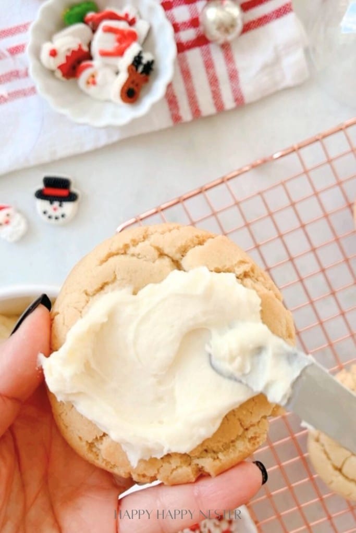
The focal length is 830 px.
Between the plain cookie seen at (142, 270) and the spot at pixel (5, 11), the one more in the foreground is the plain cookie seen at (142, 270).
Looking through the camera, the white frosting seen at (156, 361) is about 29.7cm away.
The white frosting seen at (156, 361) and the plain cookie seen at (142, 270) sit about 3.5cm from each other.
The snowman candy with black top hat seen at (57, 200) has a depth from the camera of 39.7cm.
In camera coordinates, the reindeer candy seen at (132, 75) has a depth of 37.8cm.
